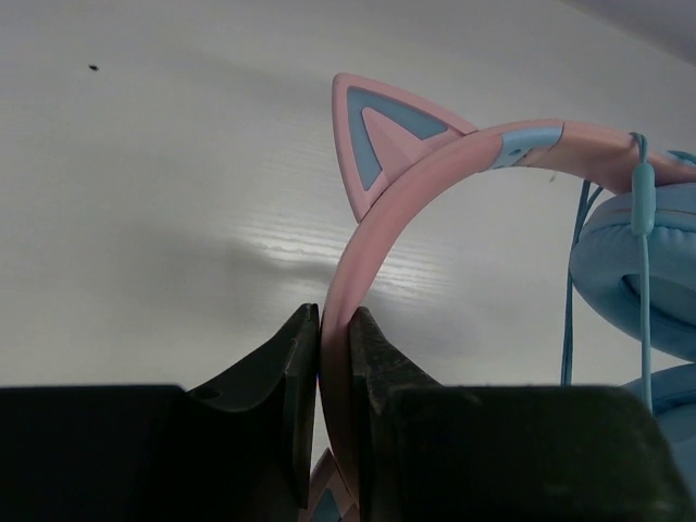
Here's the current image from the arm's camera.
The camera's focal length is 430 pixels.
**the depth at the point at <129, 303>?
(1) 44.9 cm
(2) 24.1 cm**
2

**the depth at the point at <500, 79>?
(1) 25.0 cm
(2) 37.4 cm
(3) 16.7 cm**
2

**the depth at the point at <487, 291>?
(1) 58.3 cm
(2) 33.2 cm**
2

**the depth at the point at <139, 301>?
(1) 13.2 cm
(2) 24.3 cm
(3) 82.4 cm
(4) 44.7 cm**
2

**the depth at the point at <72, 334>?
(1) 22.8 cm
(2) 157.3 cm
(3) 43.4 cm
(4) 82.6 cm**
1

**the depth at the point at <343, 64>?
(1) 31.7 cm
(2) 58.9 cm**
1

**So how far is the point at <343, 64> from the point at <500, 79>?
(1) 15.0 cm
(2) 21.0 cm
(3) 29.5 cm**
1

